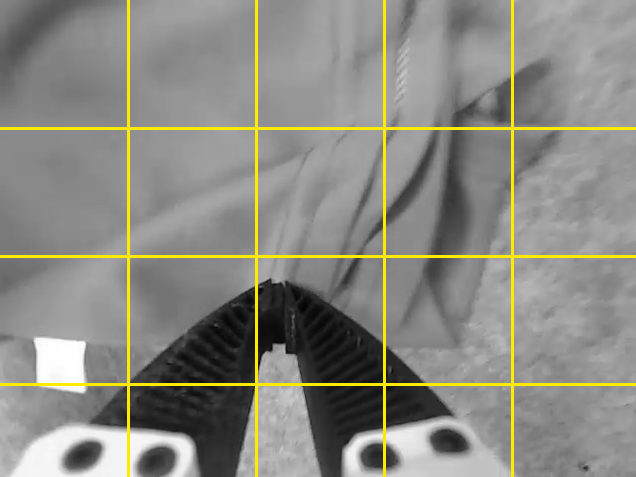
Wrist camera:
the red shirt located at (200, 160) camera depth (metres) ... 0.17
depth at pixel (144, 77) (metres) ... 0.16
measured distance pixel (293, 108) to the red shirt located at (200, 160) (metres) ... 0.04
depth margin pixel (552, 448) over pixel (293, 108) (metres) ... 0.03
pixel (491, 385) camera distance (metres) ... 0.19
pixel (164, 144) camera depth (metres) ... 0.17
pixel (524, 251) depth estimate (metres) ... 0.17
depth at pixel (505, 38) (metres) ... 0.15
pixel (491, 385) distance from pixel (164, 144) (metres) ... 0.16
